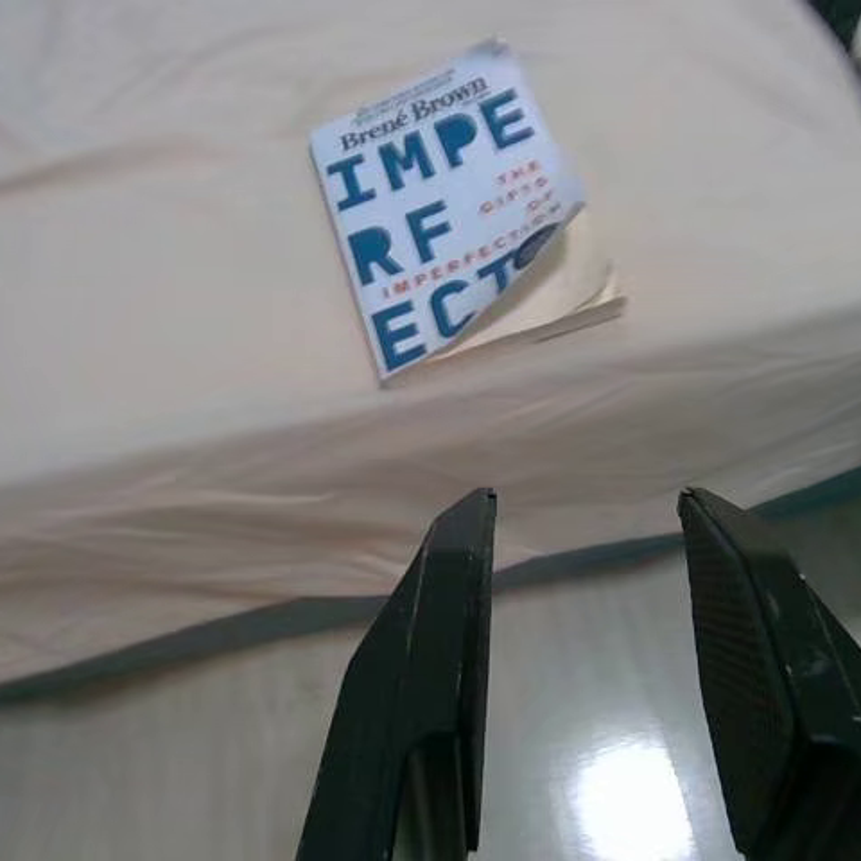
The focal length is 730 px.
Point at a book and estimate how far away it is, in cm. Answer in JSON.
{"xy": [454, 196], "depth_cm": 46.6}
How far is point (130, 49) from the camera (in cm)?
55.7
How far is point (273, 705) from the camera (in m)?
0.79
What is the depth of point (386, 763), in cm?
6.5
